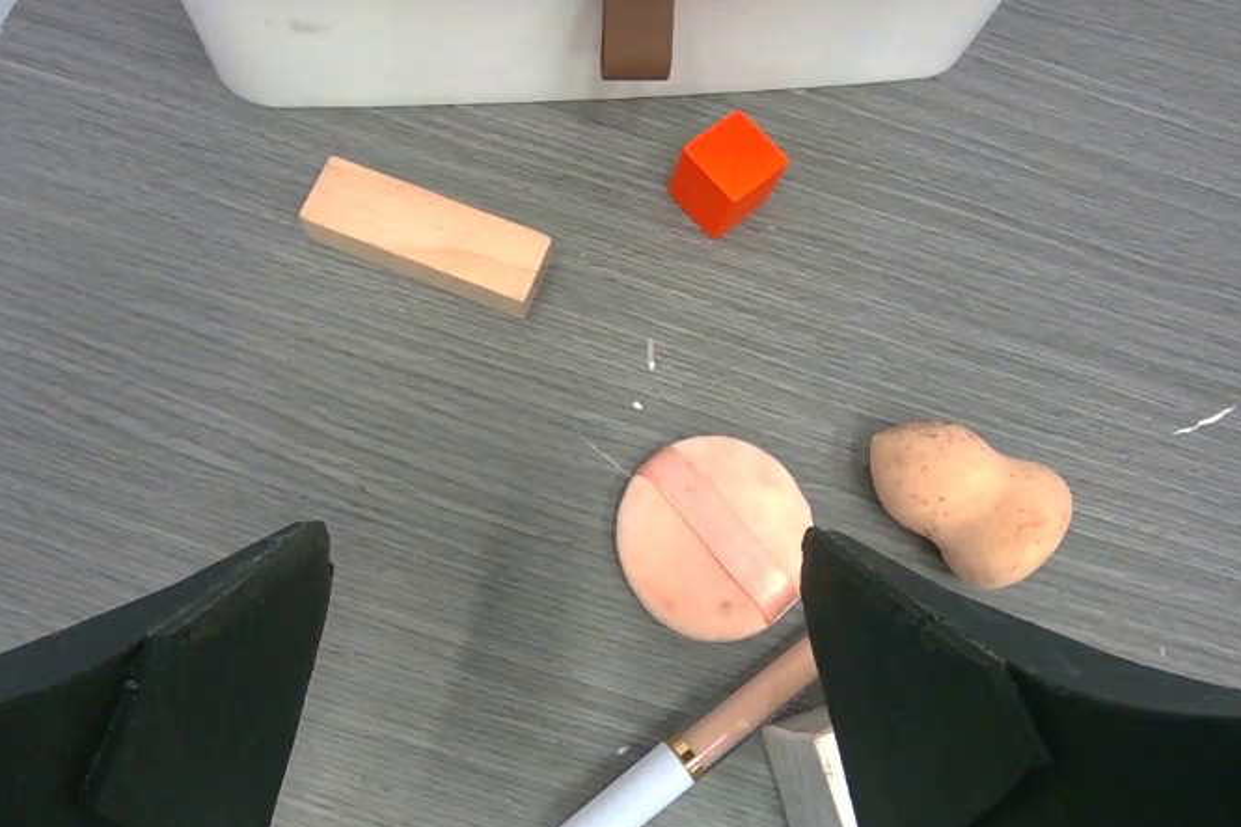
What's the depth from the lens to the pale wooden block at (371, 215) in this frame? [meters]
0.247 meters or so.
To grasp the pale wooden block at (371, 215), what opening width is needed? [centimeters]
Somewhere near 2.7 centimeters.
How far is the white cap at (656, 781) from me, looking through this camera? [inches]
8.4 inches or so.
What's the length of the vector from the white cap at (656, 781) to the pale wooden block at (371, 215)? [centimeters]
Just about 18.4 centimeters.
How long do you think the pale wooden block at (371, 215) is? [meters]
Best guess, 0.076 meters.
